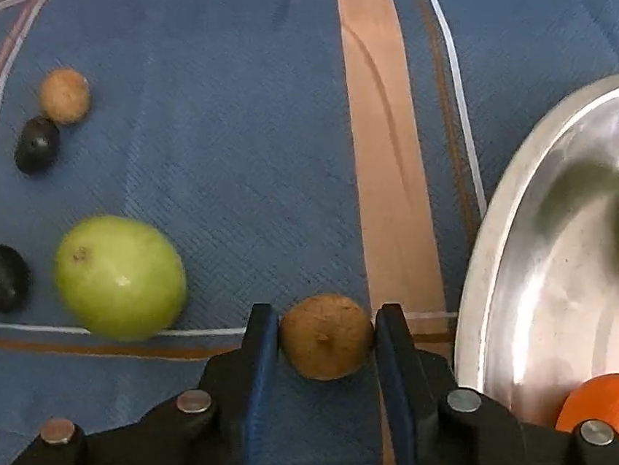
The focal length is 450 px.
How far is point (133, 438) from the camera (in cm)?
7.0
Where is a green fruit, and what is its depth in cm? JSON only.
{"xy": [119, 272], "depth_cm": 11.3}
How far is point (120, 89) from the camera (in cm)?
19.3
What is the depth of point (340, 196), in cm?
16.2
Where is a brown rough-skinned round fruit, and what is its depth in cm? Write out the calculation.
Location: (325, 334)
Endpoints: (287, 357), (368, 316)
Apparent size = √((368 − 287)² + (357 − 316)²) = 91 px
True size ≈ 2.5 cm
Depth = focal length × true size / apparent size = 450 × 2.5 / 91 = 12.4 cm
